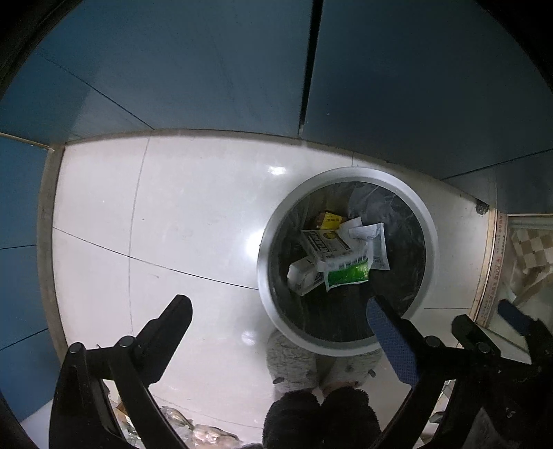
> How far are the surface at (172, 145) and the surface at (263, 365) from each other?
623 millimetres
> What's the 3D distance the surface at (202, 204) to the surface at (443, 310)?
711 millimetres
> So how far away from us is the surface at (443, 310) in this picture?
447 millimetres
